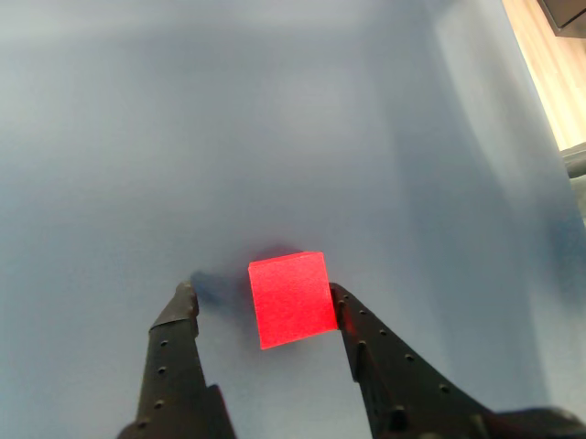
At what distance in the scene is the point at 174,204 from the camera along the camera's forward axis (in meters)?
0.163

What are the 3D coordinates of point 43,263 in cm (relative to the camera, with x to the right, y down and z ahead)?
(-11.4, 1.8, 14.6)

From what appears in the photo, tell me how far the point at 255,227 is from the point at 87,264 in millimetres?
81

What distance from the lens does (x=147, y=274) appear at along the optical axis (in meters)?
0.155

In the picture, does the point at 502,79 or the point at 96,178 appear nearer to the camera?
the point at 96,178

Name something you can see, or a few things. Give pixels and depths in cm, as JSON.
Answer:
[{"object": "small red cube", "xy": [287, 297], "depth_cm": 13.1}]

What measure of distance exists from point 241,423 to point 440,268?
0.457 ft

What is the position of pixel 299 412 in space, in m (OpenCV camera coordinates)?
(0.004, 0.096, 0.162)

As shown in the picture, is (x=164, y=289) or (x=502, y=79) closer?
(x=164, y=289)

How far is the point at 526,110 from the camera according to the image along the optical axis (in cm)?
22.4

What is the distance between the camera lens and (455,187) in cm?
20.2

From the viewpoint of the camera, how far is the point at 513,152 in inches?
8.48

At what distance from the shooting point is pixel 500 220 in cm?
20.6

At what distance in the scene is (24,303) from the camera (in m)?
0.142

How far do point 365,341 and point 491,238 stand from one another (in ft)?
0.493

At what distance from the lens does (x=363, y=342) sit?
97mm

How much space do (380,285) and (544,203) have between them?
135 millimetres
